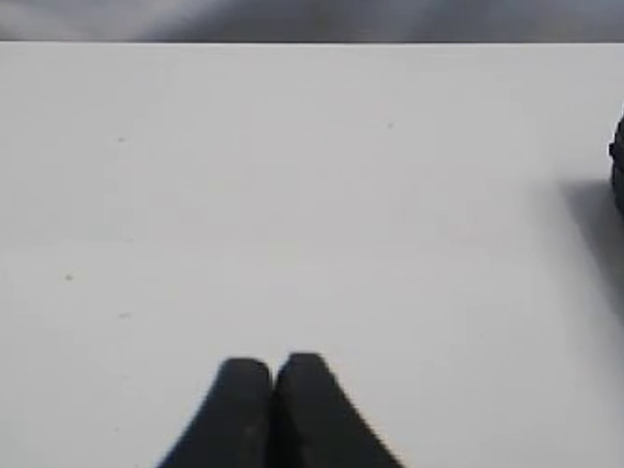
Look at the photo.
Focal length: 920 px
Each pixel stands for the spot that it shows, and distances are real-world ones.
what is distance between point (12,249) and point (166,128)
14.2 cm
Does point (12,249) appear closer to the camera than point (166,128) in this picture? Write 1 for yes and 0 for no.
1
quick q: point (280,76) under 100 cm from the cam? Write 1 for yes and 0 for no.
1
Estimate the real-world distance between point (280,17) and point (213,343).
54.9 cm
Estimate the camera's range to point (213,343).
39.7 cm
